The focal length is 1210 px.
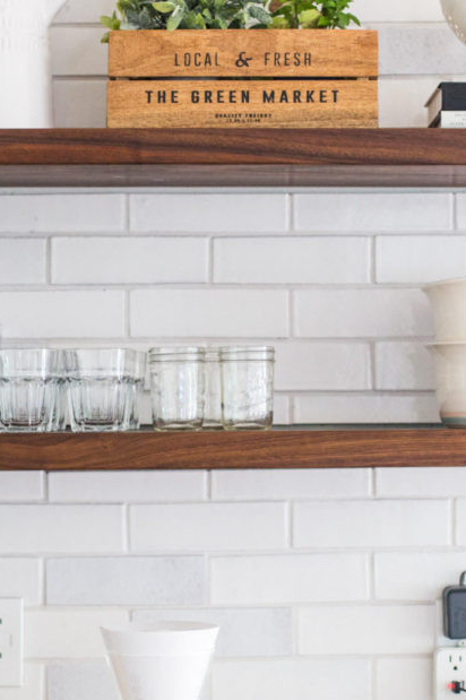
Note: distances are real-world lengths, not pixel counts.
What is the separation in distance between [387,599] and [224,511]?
261 millimetres

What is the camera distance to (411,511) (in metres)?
1.71

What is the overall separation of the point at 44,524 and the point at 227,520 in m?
0.26

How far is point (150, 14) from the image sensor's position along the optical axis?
1547 mm

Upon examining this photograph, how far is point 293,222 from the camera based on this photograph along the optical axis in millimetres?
1729

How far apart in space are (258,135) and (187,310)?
1.08 ft

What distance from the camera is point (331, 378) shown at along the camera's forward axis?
1.72m

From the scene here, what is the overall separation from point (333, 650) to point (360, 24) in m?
0.88

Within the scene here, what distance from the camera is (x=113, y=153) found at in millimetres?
1485

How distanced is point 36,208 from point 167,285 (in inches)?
8.6

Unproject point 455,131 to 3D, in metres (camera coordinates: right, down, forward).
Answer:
(0.28, -0.27, 1.50)

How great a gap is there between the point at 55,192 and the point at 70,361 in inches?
12.8

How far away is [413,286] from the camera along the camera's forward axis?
1.73m

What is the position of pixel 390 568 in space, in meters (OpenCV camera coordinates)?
(0.22, 0.31, 1.71)

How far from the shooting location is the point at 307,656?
5.57ft

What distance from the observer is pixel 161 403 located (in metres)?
1.51

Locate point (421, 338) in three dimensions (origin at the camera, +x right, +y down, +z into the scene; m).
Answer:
(0.27, -0.02, 1.72)

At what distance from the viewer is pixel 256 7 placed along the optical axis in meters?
1.54
